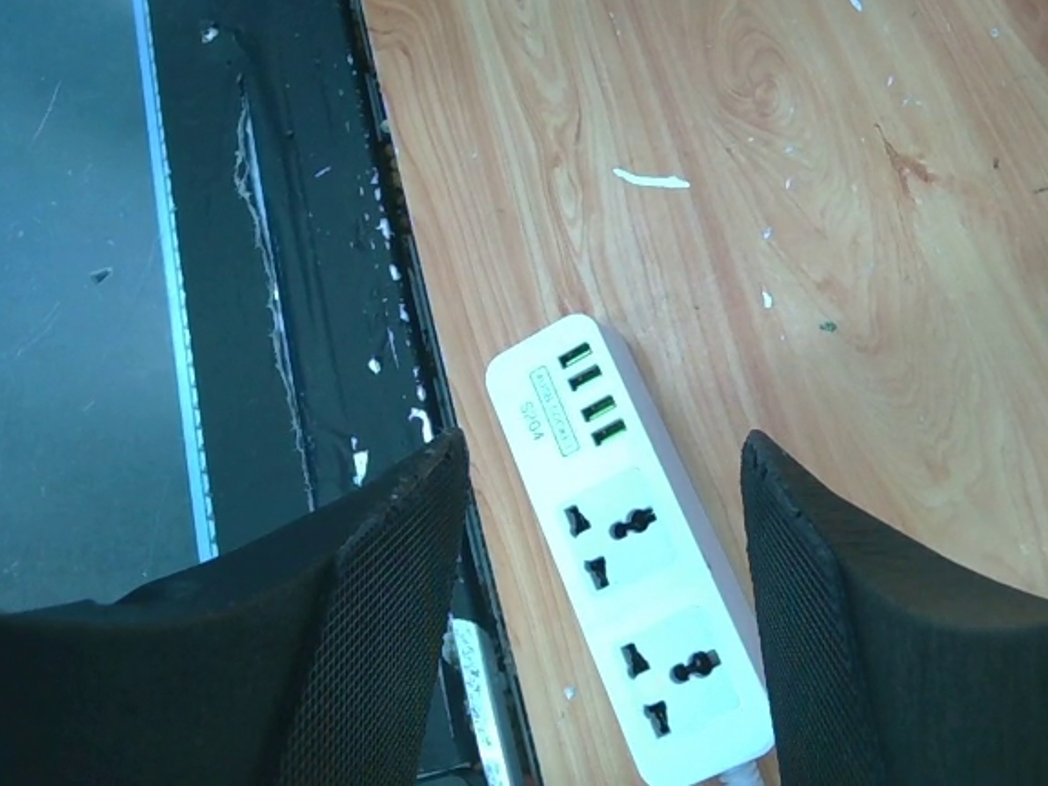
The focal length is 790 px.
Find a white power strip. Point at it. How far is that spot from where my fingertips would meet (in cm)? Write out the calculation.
Where the fingertips would meet: at (603, 448), depth ≈ 14.9 cm
White power strip: at (655, 594), depth ≈ 25.6 cm
Ahead = object depth − fingertip depth = 25.6 − 14.9 = 10.7 cm
Right of the fingertips ≈ 1.3 cm
Down from the fingertips ≈ 6.2 cm
Distance = √(ahead² + right² + down²) = √(10.7² + 1.3² + 6.2²) = 12.4 cm
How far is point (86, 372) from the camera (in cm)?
39.9
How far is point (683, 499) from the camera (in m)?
0.268
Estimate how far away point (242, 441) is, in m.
0.357
